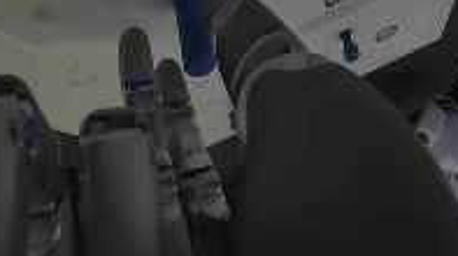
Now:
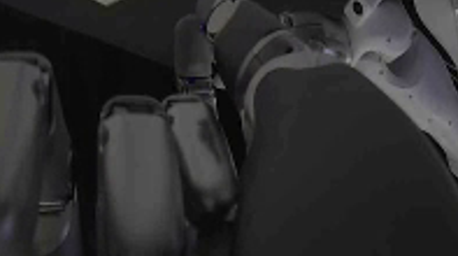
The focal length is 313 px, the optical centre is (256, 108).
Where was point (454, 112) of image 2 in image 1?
out of view
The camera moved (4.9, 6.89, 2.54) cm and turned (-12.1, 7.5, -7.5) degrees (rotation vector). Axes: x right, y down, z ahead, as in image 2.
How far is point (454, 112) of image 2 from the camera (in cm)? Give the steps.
Same point in image 1: out of view, so can't triangulate
Estimated depth ≈ 49.8 cm
